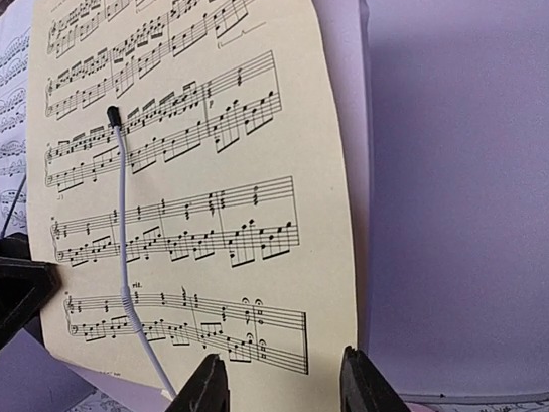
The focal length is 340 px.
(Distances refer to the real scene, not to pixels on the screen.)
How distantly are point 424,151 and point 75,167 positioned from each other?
0.50 meters

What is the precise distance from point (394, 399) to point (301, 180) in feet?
0.24

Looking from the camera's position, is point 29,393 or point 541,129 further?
point 29,393

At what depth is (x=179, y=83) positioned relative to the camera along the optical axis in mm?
145

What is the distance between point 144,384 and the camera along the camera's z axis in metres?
0.18

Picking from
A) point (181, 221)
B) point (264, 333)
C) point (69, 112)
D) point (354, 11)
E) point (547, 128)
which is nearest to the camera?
point (354, 11)

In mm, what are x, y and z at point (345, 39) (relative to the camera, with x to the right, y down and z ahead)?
(24, -57, 107)

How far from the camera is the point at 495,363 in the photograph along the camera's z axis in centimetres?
54.1

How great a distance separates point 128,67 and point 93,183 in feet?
0.22

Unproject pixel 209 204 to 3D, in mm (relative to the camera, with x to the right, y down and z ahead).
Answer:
(-28, 0, 143)

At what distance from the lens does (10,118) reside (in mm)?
259

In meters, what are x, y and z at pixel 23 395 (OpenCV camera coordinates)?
(-0.648, 0.497, 0.631)

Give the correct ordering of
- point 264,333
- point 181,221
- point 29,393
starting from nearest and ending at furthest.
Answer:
point 264,333 → point 181,221 → point 29,393

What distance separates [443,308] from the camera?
22.30 inches

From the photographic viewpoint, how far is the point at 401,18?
1.548 feet

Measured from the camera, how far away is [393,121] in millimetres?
527

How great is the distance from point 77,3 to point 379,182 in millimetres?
508

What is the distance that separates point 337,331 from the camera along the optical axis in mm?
107

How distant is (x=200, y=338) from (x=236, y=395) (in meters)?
0.03

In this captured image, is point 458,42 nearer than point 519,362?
Yes

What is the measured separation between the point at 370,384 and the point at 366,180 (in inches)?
2.44

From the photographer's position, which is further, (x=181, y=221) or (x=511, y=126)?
(x=511, y=126)

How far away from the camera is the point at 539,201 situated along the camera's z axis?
0.45 metres
